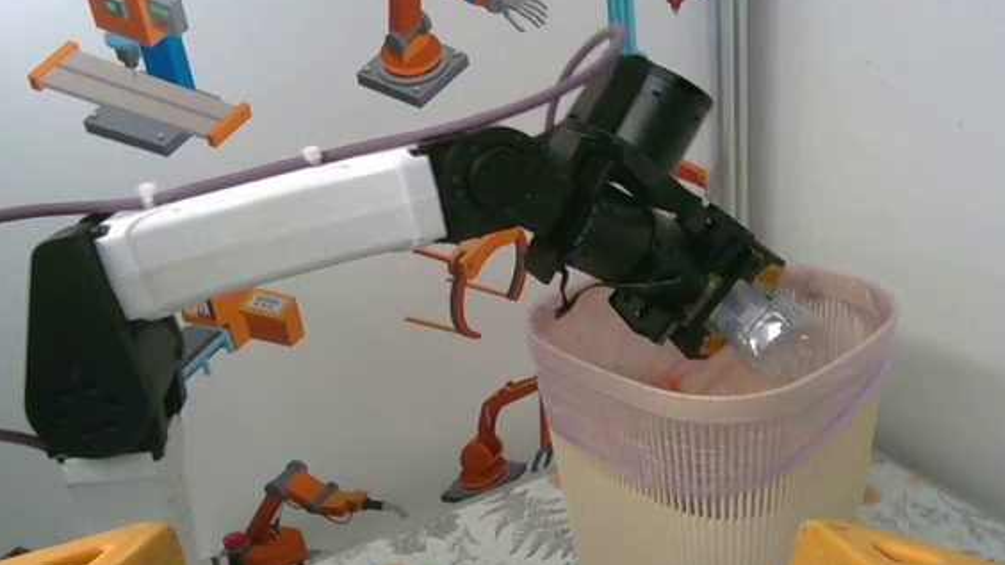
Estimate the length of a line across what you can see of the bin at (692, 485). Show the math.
Actual size ≈ 23.5 cm
Edge pixels: (567, 506), (867, 474)
Apparent size = √((867 - 567)² + (506 - 474)²) = 302 px
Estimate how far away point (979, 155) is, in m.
0.684
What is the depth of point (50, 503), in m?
0.737
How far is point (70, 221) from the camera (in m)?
0.666
